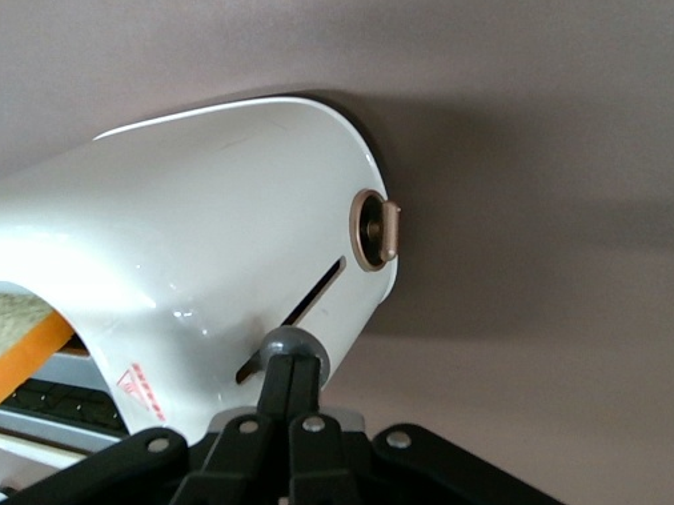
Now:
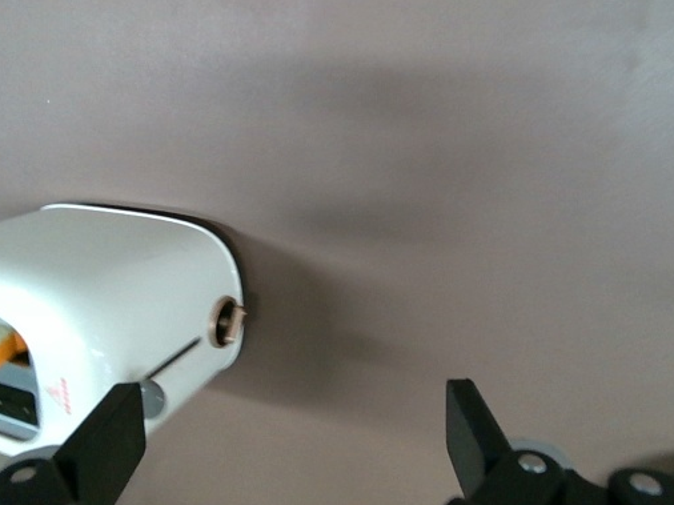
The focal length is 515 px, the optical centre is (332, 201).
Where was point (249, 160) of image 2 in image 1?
out of view
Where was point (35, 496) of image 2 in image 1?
on the gripper
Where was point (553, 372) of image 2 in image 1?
out of view
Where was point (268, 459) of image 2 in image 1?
[469, 409]
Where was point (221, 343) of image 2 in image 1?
[374, 261]
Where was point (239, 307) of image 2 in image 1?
[388, 202]
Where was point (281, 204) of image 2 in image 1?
[416, 23]
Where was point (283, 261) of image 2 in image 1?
[437, 118]
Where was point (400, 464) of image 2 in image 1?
out of view
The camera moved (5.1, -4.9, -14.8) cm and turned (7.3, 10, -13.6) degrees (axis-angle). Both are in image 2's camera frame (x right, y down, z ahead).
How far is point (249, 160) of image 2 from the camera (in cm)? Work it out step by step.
In image 1: out of view, so can't triangulate
Depth by eye ≈ 40.5 cm
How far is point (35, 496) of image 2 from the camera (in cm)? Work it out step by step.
In image 1: it moves with the camera, so can't triangulate
Depth by eye ≈ 8.7 cm
